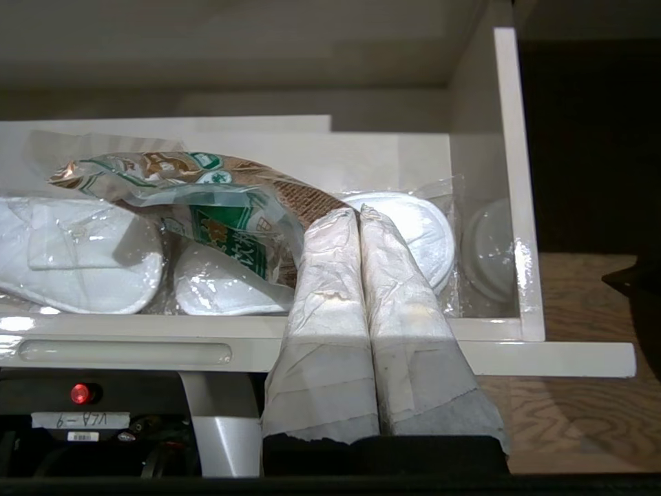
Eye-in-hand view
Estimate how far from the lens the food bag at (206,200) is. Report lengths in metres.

0.275 metres

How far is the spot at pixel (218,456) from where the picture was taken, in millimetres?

548 millimetres

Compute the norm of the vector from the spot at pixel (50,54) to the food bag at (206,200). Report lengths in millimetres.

313 millimetres

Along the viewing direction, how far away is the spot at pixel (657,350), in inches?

32.4 inches

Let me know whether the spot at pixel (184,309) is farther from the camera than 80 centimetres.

no

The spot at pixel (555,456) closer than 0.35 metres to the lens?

no

